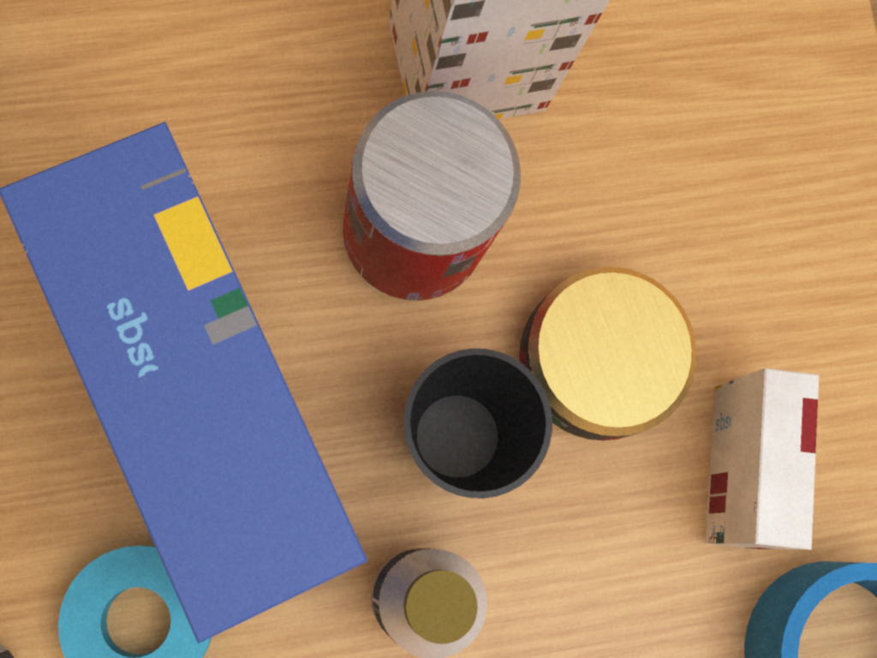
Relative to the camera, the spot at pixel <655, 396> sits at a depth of 23.7 inches.
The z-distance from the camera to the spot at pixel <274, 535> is 16.3 inches.
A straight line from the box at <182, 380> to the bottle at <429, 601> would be 6.2 inches long.
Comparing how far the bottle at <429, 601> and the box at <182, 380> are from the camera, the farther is the bottle.
